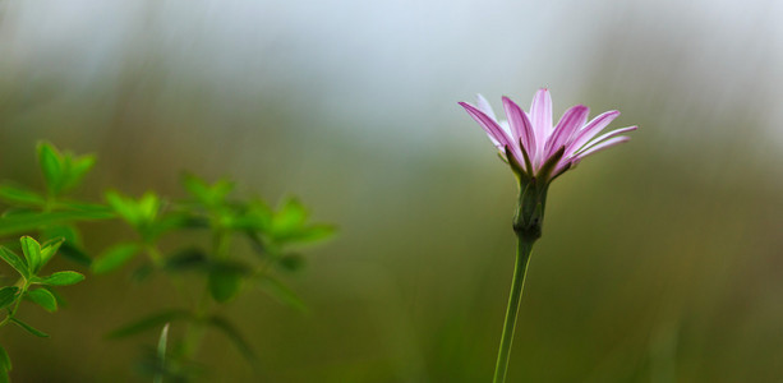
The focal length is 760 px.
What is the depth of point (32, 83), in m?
0.27
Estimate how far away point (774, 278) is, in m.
0.27
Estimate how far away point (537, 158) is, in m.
0.14
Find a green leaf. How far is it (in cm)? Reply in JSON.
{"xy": [150, 323], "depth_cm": 18.3}
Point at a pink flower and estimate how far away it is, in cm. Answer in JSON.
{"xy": [543, 137], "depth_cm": 14.8}
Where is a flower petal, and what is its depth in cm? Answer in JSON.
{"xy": [520, 125], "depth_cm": 13.9}
